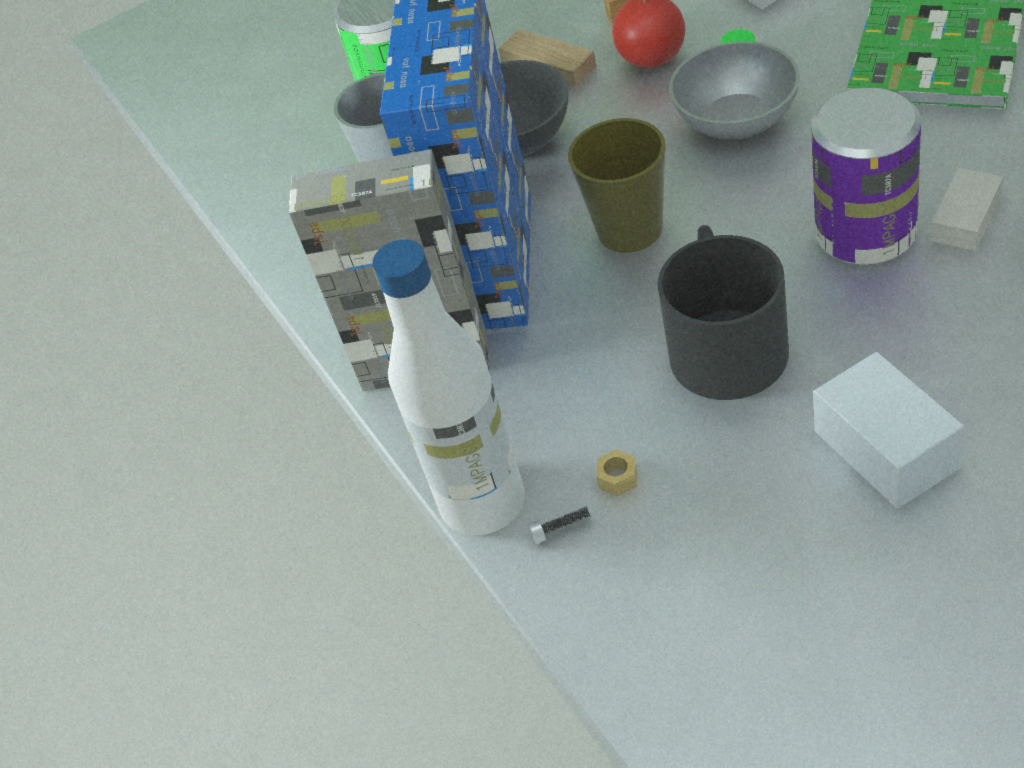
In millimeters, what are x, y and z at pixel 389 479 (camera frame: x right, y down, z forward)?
(-176, 137, 2022)

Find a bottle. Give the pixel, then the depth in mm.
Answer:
(447, 399), 840 mm

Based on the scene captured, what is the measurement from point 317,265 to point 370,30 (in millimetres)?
302

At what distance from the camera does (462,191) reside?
961mm

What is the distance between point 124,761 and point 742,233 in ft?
3.781

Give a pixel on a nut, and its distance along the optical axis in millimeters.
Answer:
(615, 463), 952 millimeters

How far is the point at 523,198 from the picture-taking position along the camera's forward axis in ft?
3.636

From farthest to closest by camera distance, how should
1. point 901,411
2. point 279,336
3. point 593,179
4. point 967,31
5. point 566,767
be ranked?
point 279,336
point 566,767
point 967,31
point 593,179
point 901,411

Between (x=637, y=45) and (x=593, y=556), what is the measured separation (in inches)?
19.45

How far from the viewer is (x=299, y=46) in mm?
1361

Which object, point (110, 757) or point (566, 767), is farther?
point (110, 757)

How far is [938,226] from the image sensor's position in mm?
1025

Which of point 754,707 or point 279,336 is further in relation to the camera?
point 279,336

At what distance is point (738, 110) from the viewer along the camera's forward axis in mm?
1170

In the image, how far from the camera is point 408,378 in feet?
2.745

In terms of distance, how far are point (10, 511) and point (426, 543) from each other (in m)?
0.663

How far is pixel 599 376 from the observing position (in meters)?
1.014

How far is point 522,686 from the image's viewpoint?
176.4 centimetres

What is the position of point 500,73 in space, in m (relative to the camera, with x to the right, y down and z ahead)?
(-0.009, -0.232, 1.056)
